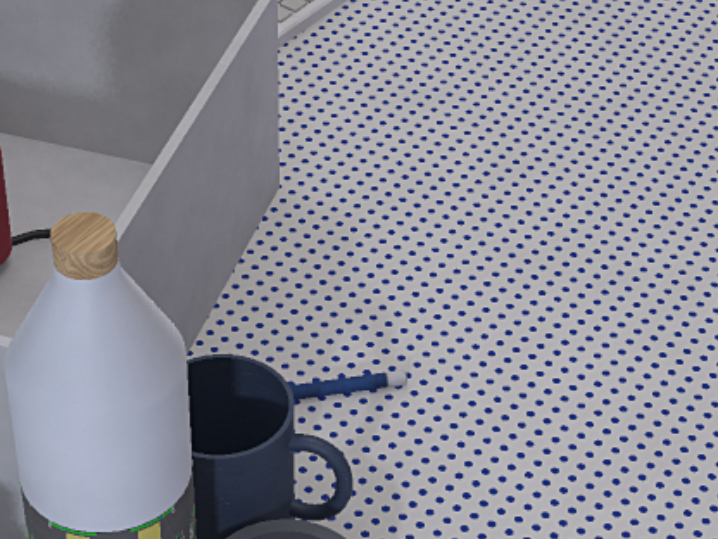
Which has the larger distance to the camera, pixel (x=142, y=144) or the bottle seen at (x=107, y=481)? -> pixel (x=142, y=144)
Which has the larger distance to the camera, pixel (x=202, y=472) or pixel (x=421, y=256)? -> pixel (x=421, y=256)
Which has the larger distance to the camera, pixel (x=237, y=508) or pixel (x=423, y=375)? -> pixel (x=423, y=375)
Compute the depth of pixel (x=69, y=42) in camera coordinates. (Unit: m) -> 1.38 m
